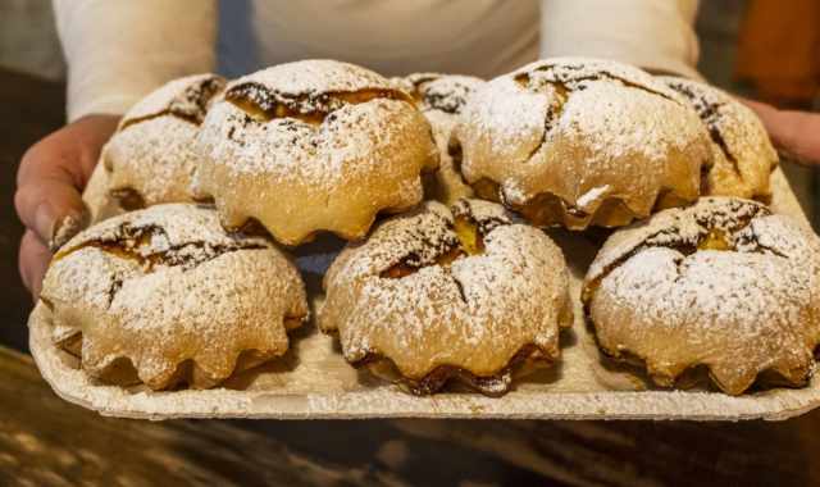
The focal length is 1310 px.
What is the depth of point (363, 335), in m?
0.46
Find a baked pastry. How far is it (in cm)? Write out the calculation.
Location: (172, 299)
Edge pixels: (41, 294), (305, 304)
Size in the image = √((305 − 41)² + (304 − 294)²) = 264 px
Physical size ≈ 9.5 cm
Depth = focal length × physical size ÷ size in the image = 1310 × 9.5 ÷ 264 = 47.1 cm
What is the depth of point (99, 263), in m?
0.48
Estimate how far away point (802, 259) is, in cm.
47.1
